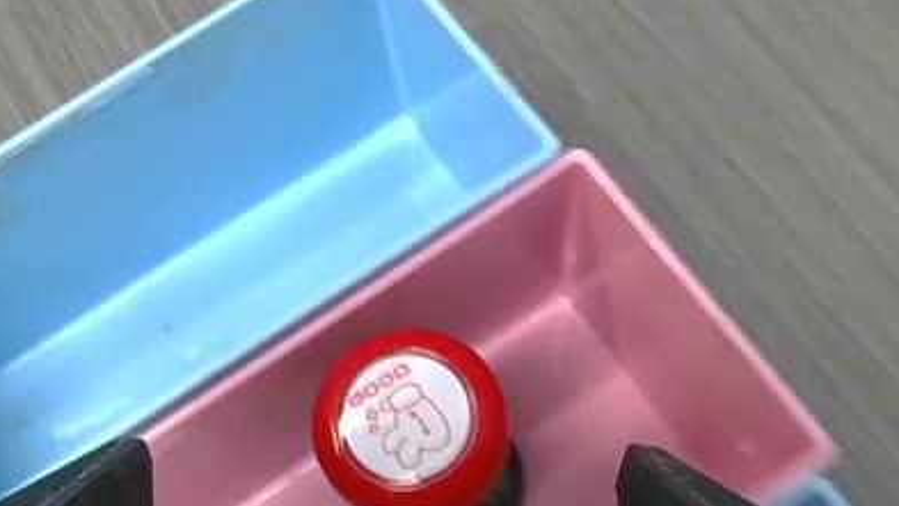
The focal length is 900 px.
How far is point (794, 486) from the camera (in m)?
0.15
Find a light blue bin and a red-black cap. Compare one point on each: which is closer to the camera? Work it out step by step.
Light blue bin: pixel (40, 303), depth ≈ 23.9 cm
Red-black cap: pixel (410, 422), depth ≈ 15.6 cm
Comparison: 15.6 < 23.9
Closer: red-black cap
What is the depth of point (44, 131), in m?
0.19
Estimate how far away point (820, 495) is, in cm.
15.0
